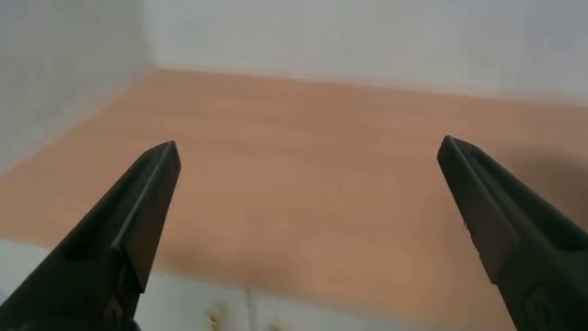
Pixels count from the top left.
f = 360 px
measured depth of the surface at (294, 328):
426 mm
farthest of the surface at (334, 55) and the surface at (301, 247):
the surface at (334, 55)
closest to lens, the surface at (211, 222) or the surface at (407, 47):
the surface at (211, 222)
sensor-to-surface at (456, 114) distance:
666 mm
distance camera to the surface at (209, 227):
423 mm
straight-line distance the surface at (211, 222) to the surface at (334, 55):
546 mm
